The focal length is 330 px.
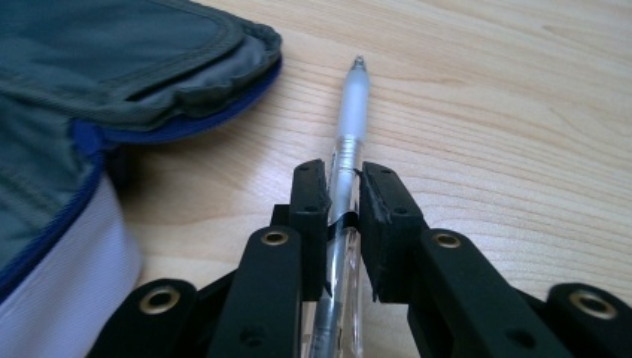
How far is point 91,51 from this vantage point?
0.390 feet

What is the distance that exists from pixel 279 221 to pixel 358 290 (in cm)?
3.1

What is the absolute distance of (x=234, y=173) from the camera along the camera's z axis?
0.137 metres

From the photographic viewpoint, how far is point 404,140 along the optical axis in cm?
14.8

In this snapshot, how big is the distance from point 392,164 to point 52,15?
0.512 ft

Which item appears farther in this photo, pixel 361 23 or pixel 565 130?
pixel 361 23

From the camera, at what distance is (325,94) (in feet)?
0.516

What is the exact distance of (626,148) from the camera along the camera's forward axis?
0.152 metres

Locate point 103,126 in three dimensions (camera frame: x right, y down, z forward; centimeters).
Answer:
(-6.5, -1.6, 9.9)

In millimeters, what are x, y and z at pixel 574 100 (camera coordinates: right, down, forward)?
(132, -40, 164)

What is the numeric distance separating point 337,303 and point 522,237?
90 mm

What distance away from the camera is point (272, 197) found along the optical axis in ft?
0.436

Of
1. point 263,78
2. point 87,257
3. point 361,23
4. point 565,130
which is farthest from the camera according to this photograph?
point 361,23

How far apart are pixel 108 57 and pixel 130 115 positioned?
3.8cm

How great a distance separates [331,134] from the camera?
0.147 metres

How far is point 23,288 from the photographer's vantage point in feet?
0.253

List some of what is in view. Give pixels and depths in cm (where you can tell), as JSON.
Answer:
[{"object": "clear pen", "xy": [346, 134]}, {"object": "blue-edged lid", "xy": [127, 67], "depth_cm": 11.1}]

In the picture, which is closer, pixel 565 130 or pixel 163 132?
pixel 163 132
